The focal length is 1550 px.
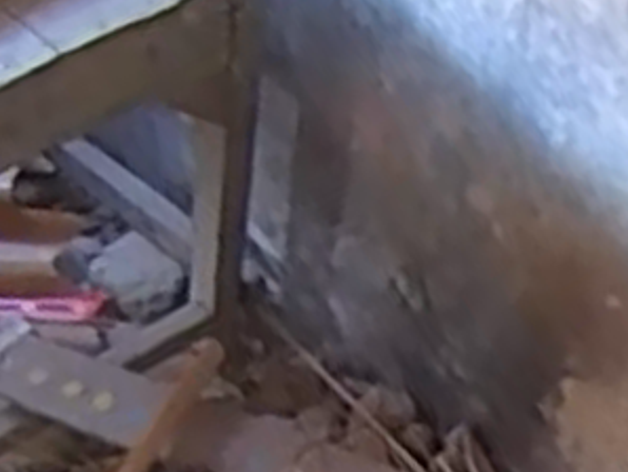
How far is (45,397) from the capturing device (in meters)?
1.24

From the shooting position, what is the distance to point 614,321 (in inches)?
43.46

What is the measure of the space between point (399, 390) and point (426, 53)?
0.35m

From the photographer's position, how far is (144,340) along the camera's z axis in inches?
52.17

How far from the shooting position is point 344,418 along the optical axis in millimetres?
1285

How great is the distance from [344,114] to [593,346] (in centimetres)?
24.9

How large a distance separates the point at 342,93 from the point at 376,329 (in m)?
0.23

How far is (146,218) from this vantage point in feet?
4.54

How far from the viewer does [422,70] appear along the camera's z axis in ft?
3.58

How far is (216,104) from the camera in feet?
3.62

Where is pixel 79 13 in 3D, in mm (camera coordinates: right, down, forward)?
(-156, -148, 1018)

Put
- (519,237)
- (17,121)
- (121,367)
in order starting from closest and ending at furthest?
(17,121)
(519,237)
(121,367)

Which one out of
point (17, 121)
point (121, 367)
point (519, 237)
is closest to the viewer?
point (17, 121)

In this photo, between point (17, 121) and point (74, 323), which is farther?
point (74, 323)

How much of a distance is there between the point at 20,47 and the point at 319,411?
44.0cm

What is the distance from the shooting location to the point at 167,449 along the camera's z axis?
1.21 metres

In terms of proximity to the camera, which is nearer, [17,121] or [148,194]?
[17,121]

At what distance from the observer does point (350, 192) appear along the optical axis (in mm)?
1240

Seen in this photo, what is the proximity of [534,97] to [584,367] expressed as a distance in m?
0.22

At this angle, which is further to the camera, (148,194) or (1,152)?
(148,194)

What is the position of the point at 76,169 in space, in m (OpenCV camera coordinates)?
(-0.214, -0.060, 1.391)

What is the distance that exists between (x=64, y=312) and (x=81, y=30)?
0.45 meters

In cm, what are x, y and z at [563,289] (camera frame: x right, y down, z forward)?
(17.6, 3.8, 112.9)
